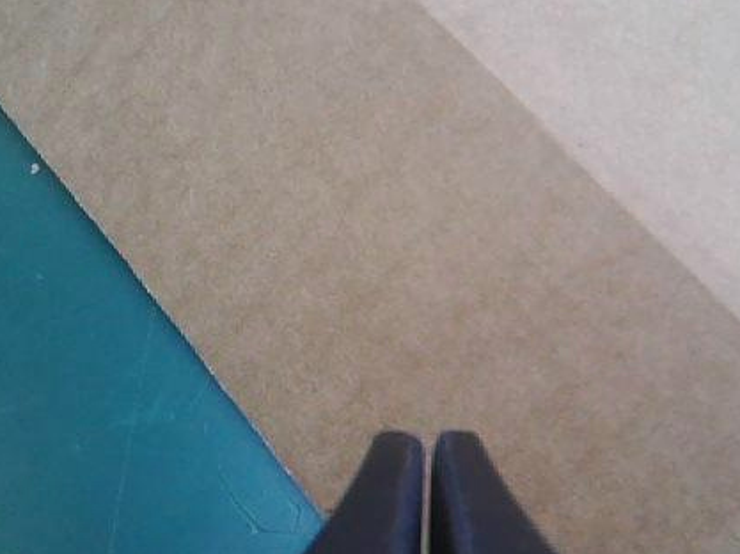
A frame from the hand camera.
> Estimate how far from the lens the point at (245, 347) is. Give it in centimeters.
21.8 cm
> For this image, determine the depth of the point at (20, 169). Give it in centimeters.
24.4 cm
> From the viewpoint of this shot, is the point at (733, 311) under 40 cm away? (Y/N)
Y
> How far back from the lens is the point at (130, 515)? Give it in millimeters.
214 mm
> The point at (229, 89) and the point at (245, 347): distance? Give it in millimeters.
64 mm
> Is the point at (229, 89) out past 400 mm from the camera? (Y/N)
N
